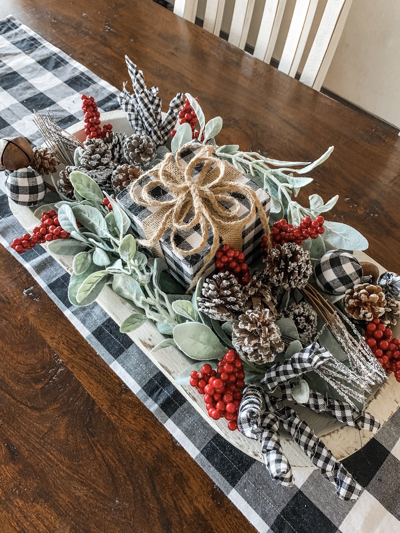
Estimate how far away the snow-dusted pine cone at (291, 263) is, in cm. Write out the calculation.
Opposite edges: (264, 269), (312, 269)
Physical size ~ 4.8 cm
Size in the image = 312 - 264 = 48 px
Focal length ~ 390 px
Distance from the camera = focal length * physical size / size in the image = 390 * 4.8 / 48 = 39.0 cm
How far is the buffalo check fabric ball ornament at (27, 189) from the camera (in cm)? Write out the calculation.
Opposite edges: (5, 187), (45, 187)
Physical size ~ 5.1 cm
Size in the image = 45 - 5 = 40 px
Distance from the camera = focal length * physical size / size in the image = 390 * 5.1 / 40 = 49.7 cm
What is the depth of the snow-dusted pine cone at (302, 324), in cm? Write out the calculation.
Opposite edges: (280, 310), (309, 342)
Physical size ~ 4.4 cm
Size in the image = sqrt((309 - 280)**2 + (342 - 310)**2) = 43 px
Distance from the camera = focal length * physical size / size in the image = 390 * 4.4 / 43 = 39.9 cm
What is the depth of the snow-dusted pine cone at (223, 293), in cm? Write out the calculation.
Opposite edges: (226, 271), (226, 321)
Physical size ~ 4.8 cm
Size in the image = 321 - 271 = 50 px
Distance from the camera = focal length * physical size / size in the image = 390 * 4.8 / 50 = 37.4 cm
